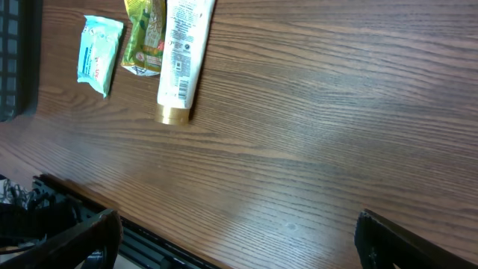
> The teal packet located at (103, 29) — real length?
0.121 metres
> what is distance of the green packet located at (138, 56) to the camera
0.348 metres
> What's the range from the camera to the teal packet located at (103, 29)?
0.410 metres
